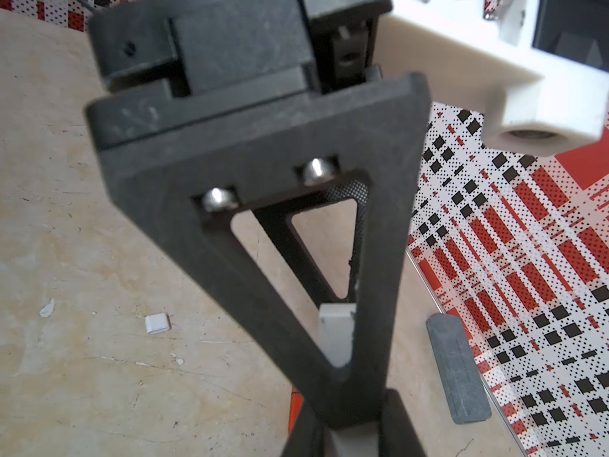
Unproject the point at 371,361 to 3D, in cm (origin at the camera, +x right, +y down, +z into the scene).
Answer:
(1.8, 3.3, 7.8)

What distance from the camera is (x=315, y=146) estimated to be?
64 millimetres

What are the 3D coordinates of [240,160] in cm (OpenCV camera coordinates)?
(-1.2, -1.3, 6.6)

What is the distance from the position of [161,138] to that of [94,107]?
14 millimetres

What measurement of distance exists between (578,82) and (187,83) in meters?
0.116

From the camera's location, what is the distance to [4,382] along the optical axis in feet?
0.889

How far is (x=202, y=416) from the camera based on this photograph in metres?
0.311

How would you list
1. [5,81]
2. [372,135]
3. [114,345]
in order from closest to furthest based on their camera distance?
[372,135] → [114,345] → [5,81]

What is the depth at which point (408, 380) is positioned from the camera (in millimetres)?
447

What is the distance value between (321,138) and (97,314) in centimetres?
34.1

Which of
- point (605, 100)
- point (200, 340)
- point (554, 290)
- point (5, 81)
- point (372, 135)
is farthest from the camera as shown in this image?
point (554, 290)

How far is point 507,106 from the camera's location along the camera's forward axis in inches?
3.90

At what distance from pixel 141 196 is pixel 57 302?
321mm

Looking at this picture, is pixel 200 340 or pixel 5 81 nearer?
pixel 200 340

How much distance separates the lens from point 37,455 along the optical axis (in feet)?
0.834

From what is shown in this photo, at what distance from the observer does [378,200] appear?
0.067 meters

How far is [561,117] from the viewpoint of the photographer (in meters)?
0.093

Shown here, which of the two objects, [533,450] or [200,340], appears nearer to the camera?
[200,340]

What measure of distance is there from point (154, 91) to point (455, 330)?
56.6 centimetres

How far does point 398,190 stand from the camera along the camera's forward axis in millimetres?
66

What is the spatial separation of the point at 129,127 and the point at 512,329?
0.649m

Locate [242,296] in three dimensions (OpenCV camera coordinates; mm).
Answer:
(-14, 15, 75)

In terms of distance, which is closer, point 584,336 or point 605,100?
point 605,100
